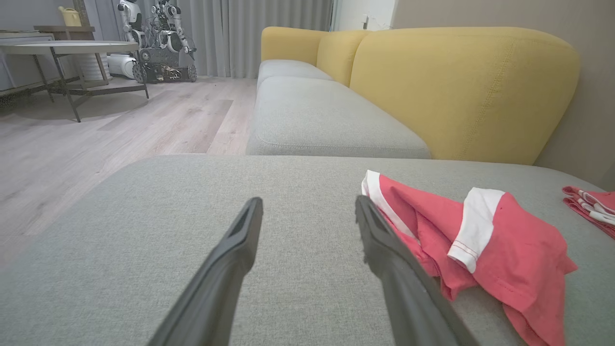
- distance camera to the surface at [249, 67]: 348 centimeters
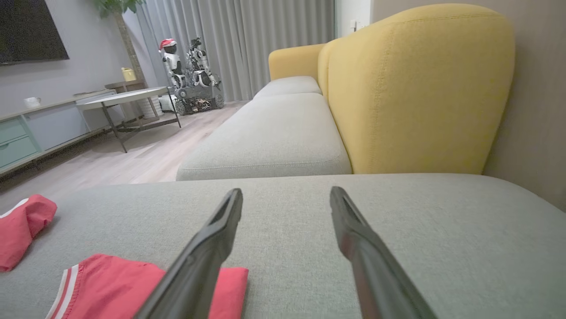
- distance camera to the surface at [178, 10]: 326 centimeters
